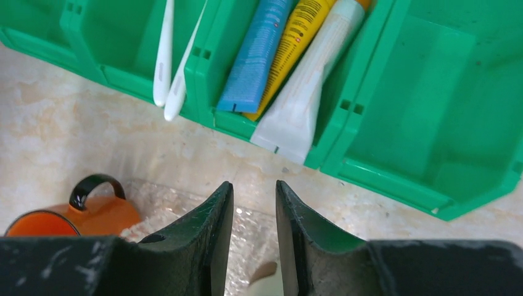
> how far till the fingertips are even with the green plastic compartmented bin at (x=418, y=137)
Approx. 9.4cm.
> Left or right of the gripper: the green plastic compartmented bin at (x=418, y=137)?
Should be right.
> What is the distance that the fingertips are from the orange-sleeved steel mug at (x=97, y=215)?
It's 18.1cm.
